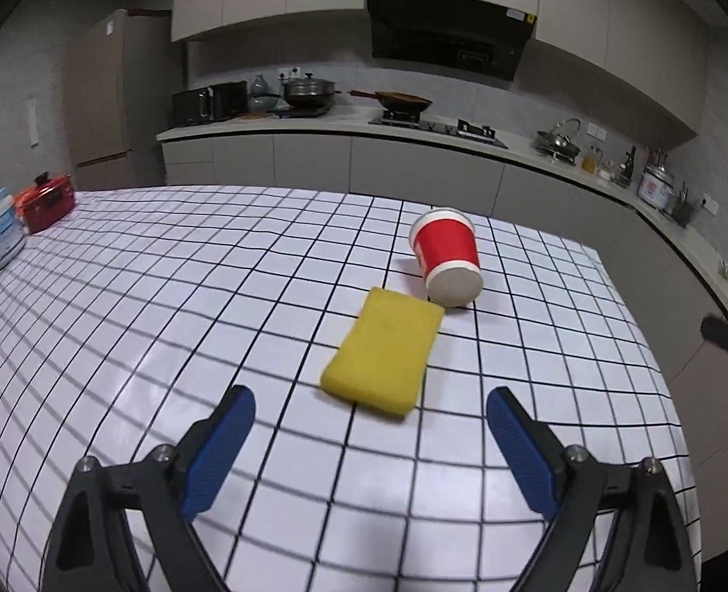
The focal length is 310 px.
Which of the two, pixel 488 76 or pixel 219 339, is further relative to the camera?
pixel 488 76

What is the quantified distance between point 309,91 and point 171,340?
5.729ft

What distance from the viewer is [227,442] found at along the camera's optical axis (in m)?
0.083

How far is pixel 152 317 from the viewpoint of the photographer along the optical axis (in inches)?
9.88

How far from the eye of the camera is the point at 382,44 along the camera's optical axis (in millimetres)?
1377

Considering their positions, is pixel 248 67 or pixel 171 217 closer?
pixel 171 217

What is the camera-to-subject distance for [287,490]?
0.504 feet

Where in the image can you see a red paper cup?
[446, 257]

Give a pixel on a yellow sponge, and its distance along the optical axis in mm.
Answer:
(384, 352), 214 mm

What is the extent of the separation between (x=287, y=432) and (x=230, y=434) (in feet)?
0.355

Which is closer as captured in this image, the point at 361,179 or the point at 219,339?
the point at 219,339

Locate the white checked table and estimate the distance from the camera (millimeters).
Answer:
[175, 303], 268 millimeters

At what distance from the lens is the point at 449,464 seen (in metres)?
0.172

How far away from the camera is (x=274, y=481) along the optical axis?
0.157m

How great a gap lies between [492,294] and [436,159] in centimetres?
128.8

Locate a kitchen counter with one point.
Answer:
(426, 133)

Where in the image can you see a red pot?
[46, 203]

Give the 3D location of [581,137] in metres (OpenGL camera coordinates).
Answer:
(1.478, 1.100, -1.509)

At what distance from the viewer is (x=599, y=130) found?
1.420 m

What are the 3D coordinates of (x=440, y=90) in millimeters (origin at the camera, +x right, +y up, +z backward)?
(480, 1308, -1589)

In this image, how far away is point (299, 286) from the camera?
0.983 ft

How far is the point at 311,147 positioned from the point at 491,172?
3.061 ft
